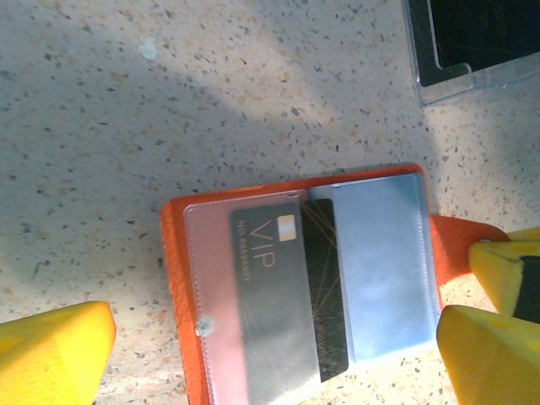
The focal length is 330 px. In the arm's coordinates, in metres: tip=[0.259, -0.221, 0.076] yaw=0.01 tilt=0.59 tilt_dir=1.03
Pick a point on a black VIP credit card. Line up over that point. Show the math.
Black VIP credit card: at (317, 211)
Where the gripper would land: (236, 284)
Gap right in the image ≈ 0.040 m
Gap up in the image ≈ 0.032 m
Image right, in the arm's axes = (cos(yaw), sin(yaw)) = (cos(0.01), sin(0.01)) = (1.000, 0.010)
Image up, in the arm's axes = (-sin(yaw), cos(yaw)) = (-0.010, 1.000)
Move = gap right × image right + gap up × image up = 0.040 × (1.000, 0.010) + 0.032 × (-0.010, 1.000) = (0.040, 0.032) m
Goal = tip + move = (0.259, -0.221) + (0.040, 0.032) = (0.299, -0.189) m
Distance to move = √(0.040² + 0.032²) = 0.051 m
Lined up to begin with (within 0.02 m)? 0.051 ≥ 0.02, so no
